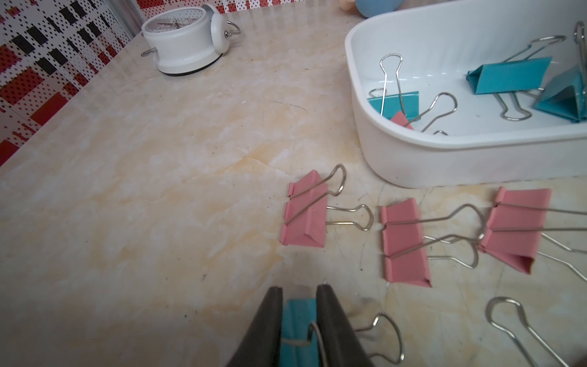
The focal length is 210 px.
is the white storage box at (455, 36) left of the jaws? nope
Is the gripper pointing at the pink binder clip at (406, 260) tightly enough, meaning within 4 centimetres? nope
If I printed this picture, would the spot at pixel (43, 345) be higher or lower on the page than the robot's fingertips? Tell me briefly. In the picture, the spot at pixel (43, 345) appears lower than the robot's fingertips.
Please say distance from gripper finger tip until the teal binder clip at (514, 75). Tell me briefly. Estimated at 27.7 centimetres.
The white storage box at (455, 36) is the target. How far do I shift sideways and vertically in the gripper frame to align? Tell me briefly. It's 16.3 centimetres to the right and 11.7 centimetres up.
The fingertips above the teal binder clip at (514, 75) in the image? Nope.
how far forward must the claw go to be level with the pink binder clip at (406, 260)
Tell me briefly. Approximately 3.2 centimetres.
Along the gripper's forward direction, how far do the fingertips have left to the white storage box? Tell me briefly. 18.8 centimetres or so.
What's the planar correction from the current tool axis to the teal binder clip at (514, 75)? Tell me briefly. It's 21.1 centimetres to the right and 8.4 centimetres up.
